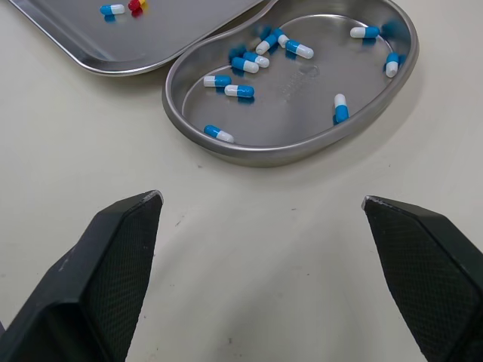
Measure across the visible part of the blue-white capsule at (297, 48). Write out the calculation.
Real span ≈ 2.2 cm
Edges: (286, 43), (312, 56)
Span in pixels = √((312 − 286)² + (56 − 43)²) = 29 px
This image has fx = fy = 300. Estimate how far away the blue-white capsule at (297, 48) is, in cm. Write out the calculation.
Depth = focal length × real span / span in pixels = 300 × 2.2 / 29 = 22.8 cm
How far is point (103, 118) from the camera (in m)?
0.201
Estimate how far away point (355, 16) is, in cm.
22.5
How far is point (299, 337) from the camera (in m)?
0.125
